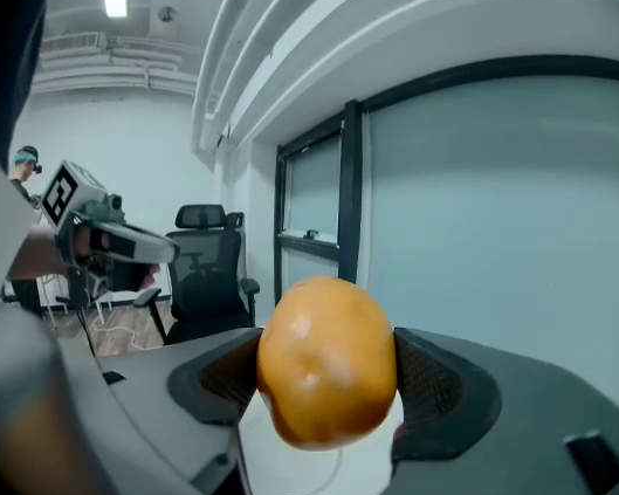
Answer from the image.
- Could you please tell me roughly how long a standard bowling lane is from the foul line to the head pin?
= About 18 metres (60 feet)
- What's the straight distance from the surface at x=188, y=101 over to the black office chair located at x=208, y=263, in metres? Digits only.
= 2.467
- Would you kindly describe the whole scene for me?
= A gripper holds a round, orange fruit up close in a white-walled room with dark-framed windows. A black office chair stands behind it, and another handheld device with a black-and-white marker is on the left. Further back on the left is a person wearing something on their head, and pipes run along near the ceiling.
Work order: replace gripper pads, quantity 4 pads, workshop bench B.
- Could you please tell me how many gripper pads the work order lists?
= The work order lists 4 pads.
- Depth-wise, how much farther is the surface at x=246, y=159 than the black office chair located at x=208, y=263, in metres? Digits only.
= 0.453
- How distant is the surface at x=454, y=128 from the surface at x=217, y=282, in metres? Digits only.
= 1.588
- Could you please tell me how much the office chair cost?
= I'm afraid the photo can't tell me what the chair cost.
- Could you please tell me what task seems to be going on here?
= Gripping a round orange fruit
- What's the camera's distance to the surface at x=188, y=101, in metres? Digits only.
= 1.798
